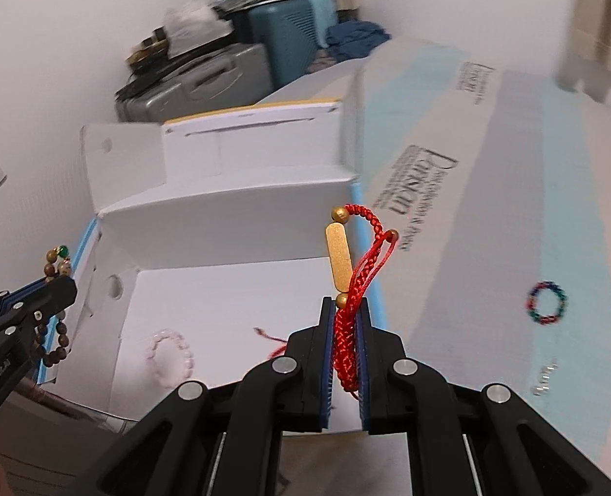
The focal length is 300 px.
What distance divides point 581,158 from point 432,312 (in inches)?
22.98

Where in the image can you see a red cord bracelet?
(354, 277)

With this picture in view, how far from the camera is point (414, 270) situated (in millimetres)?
357

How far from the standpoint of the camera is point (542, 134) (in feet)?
1.727

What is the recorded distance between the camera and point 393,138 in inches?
22.17

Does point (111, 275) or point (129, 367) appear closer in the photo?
point (129, 367)

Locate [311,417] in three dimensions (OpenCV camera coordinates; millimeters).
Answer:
(0, 41, 64)

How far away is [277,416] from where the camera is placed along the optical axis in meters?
0.064

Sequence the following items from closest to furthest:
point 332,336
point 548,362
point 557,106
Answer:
point 332,336, point 548,362, point 557,106

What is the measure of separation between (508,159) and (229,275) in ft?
1.818

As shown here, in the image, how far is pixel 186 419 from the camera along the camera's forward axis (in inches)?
2.24

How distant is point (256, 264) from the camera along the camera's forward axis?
0.393 m

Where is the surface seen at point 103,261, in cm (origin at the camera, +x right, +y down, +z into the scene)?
(-27.1, 2.2, 33.5)

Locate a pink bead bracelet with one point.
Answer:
(171, 355)

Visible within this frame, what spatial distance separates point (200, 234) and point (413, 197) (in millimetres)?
318

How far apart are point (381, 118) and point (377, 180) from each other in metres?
0.233

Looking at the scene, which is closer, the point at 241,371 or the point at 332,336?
the point at 332,336

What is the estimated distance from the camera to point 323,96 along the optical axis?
71.4cm

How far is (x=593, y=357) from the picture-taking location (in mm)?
223

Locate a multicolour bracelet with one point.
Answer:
(546,302)
